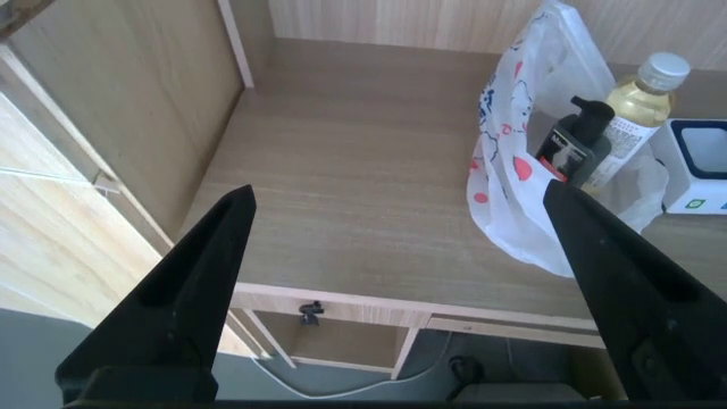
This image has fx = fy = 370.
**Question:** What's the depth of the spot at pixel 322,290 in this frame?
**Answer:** Somewhere near 0.410 m.

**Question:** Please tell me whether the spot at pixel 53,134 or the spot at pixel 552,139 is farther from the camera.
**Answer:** Looks like the spot at pixel 552,139.

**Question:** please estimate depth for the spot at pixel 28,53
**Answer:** 0.270 m from the camera.

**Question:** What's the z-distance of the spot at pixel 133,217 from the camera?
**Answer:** Looks like 0.413 m.

